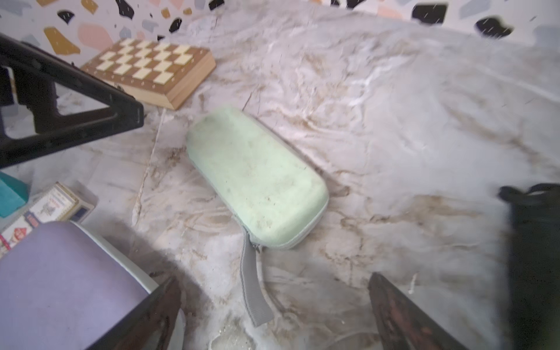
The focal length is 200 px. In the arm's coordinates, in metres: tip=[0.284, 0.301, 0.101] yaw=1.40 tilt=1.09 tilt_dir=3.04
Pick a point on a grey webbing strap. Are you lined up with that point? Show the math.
Grey webbing strap: at (261, 315)
Spot straight below the gripper: (290, 302)
Error right in the image ≈ -0.021 m
Error up in the image ≈ -0.010 m
Image right, in the arm's axes = (cos(yaw), sin(yaw)) = (cos(1.40), sin(1.40)) = (0.170, 0.985)
Image up, in the arm's axes = (-sin(yaw), cos(yaw)) = (-0.985, 0.170)
Move = error right · image right + error up · image up = -0.021 · (0.170, 0.985) + (-0.010) · (-0.985, 0.170) = (0.006, -0.022) m
Target = tip + move = (0.284, 0.301) + (0.006, -0.022) = (0.290, 0.279) m
Distance to move = √(0.006² + (-0.022)²) = 0.023 m
Lined up (within 0.02 m)? 0.023 ≥ 0.02, so no
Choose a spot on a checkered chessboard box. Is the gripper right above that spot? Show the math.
Checkered chessboard box: at (158, 72)
Spot straight below the gripper: (290, 302)
Error right in the image ≈ -0.206 m
Error up in the image ≈ 0.303 m
Image right, in the arm's axes = (cos(yaw), sin(yaw)) = (cos(1.40), sin(1.40)) = (0.170, 0.985)
Image up, in the arm's axes = (-sin(yaw), cos(yaw)) = (-0.985, 0.170)
Move = error right · image right + error up · image up = -0.206 · (0.170, 0.985) + 0.303 · (-0.985, 0.170) = (-0.333, -0.151) m
Target = tip + move = (0.284, 0.301) + (-0.333, -0.151) = (-0.049, 0.150) m
Distance to move = √((-0.333)² + (-0.151)²) = 0.366 m
Lined up (within 0.02 m)? 0.366 ≥ 0.02, so no
